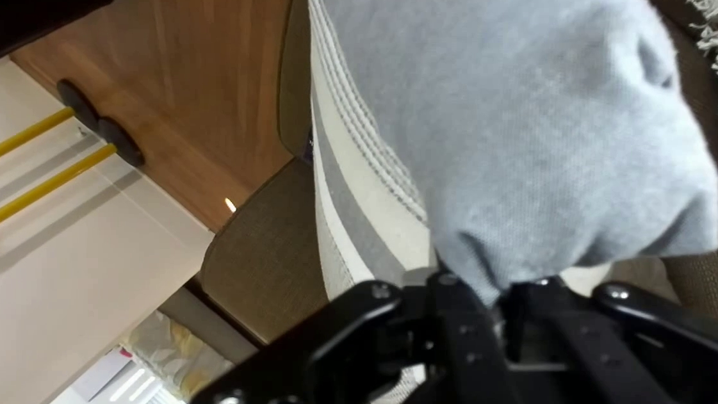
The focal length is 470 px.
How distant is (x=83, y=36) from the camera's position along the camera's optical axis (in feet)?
7.65

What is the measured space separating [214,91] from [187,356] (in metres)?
2.65

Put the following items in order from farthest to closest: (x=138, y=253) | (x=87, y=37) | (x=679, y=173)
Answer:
(x=138, y=253), (x=87, y=37), (x=679, y=173)

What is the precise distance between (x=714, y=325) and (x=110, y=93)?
2.92 meters

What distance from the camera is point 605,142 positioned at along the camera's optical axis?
117 mm

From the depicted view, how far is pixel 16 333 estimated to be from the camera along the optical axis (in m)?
2.53

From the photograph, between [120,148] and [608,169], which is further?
[120,148]

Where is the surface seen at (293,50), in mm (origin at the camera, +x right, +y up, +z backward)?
(-100, 234, -739)

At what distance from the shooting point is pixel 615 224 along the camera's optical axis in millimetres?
119

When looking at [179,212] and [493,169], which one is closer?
[493,169]

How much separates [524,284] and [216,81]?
1.90m

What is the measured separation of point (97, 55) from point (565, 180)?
2711mm

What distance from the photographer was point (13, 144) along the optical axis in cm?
284.2

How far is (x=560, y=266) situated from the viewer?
0.12 metres

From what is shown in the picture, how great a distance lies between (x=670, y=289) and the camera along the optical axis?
463 mm

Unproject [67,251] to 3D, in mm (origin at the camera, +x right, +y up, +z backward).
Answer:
(-1670, -285, -2765)

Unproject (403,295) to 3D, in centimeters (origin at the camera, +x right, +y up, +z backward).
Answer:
(1.2, -2.5, -12.6)

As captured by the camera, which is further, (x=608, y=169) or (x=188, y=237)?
(x=188, y=237)

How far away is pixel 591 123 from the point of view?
0.12m

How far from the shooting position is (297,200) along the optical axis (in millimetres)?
860

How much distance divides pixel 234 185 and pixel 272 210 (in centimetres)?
161.0

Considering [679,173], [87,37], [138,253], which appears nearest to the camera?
[679,173]

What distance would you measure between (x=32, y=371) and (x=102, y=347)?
0.33m
